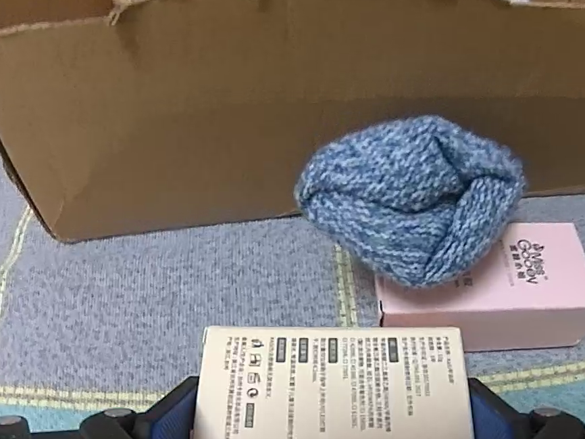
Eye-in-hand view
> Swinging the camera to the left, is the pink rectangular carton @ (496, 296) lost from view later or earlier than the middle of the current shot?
earlier
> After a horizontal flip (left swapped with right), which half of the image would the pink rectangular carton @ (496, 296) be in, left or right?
left
